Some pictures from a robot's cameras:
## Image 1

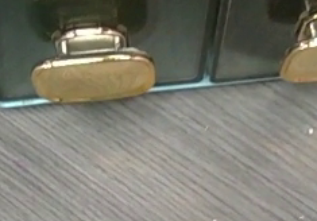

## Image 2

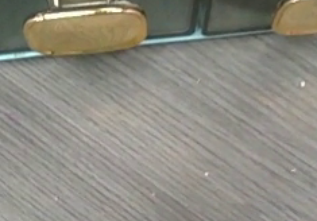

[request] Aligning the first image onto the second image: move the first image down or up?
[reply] up
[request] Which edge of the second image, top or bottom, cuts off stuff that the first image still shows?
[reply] top
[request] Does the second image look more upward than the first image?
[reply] no
